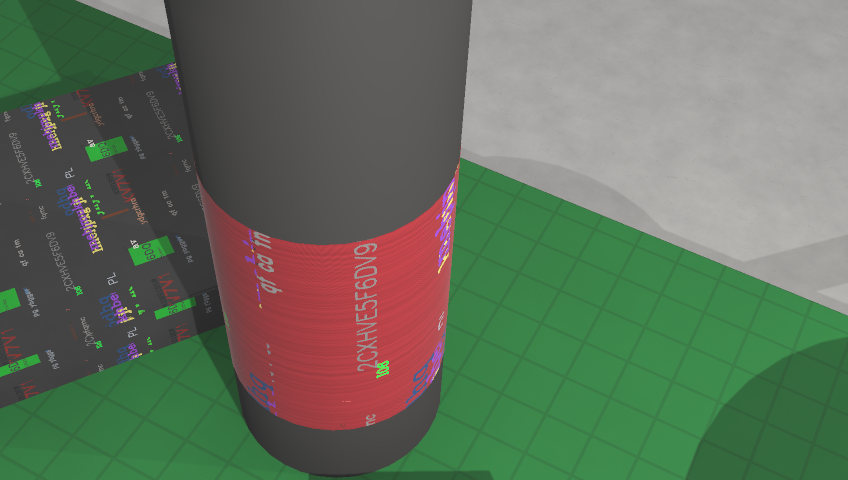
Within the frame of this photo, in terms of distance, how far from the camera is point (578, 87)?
1.932 meters

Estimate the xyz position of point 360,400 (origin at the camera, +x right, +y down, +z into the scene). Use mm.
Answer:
(-24, 60, 419)

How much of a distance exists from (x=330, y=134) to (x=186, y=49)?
0.148 feet

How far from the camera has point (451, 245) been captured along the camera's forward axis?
0.398m

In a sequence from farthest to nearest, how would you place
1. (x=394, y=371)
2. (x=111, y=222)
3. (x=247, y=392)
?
1. (x=111, y=222)
2. (x=247, y=392)
3. (x=394, y=371)

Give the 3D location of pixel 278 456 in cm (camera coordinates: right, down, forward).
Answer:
(-6.0, 9.0, 46.6)

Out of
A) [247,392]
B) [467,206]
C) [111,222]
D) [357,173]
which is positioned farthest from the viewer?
[467,206]

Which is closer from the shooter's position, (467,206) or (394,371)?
(394,371)

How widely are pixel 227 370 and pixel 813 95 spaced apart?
1.658m

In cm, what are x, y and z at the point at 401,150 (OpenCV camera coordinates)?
(-0.6, -2.6, 32.2)

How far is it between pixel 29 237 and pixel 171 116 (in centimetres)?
9.3

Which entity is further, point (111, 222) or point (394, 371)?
point (111, 222)

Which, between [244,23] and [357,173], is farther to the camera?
[357,173]

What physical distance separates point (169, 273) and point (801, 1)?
6.090 ft

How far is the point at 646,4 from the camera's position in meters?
2.075

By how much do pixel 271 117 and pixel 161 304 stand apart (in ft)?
0.660

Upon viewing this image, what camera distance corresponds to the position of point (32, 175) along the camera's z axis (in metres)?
0.524

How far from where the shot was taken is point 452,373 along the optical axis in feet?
1.634

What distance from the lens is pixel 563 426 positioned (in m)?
0.483

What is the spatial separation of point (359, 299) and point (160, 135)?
0.216 m

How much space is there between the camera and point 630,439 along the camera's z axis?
0.480m

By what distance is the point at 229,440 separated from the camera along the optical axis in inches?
18.66

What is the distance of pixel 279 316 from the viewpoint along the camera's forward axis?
0.378 metres
